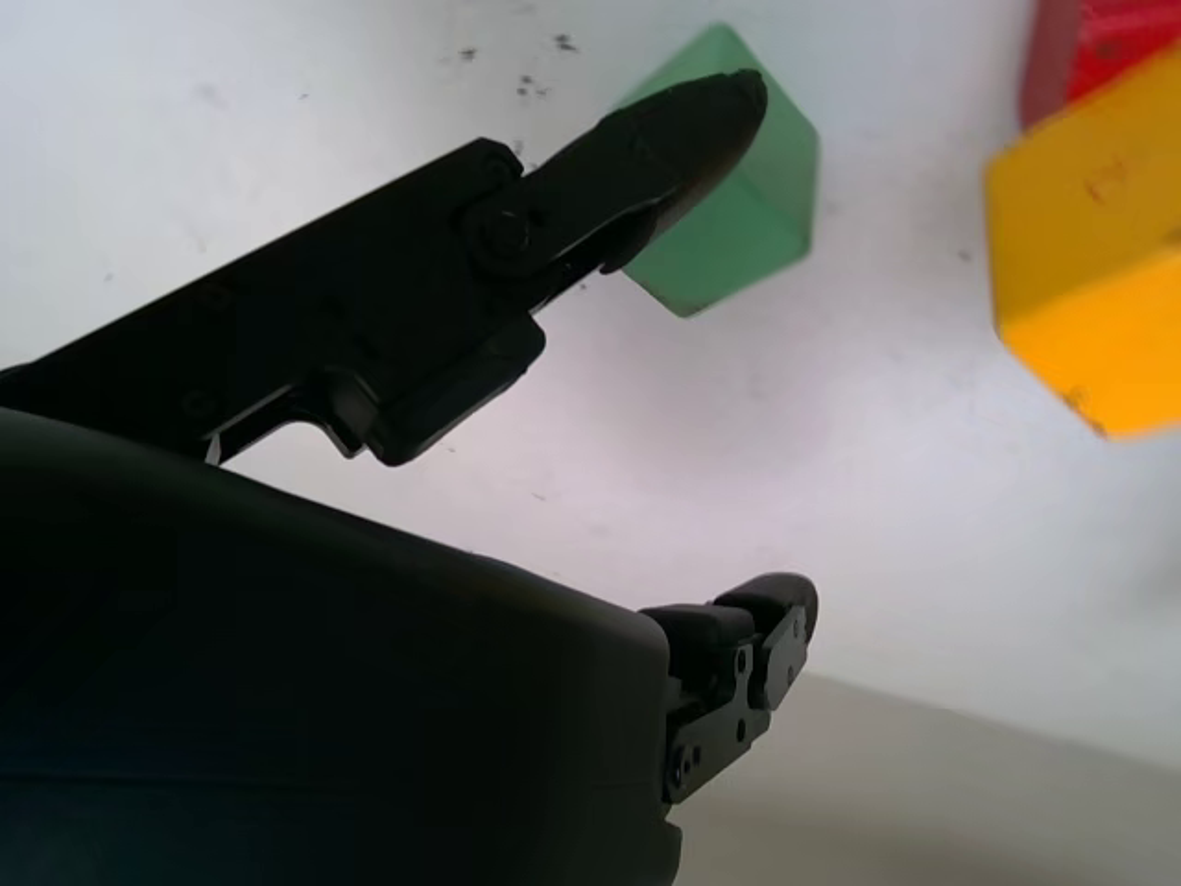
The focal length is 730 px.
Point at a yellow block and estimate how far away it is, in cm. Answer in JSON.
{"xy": [1084, 194], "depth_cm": 13.3}
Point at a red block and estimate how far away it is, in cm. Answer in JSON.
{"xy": [1089, 41], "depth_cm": 14.0}
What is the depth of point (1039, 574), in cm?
43.3
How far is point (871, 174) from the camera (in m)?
0.225
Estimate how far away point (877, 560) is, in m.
0.459
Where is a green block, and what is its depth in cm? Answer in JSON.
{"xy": [748, 229], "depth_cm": 18.9}
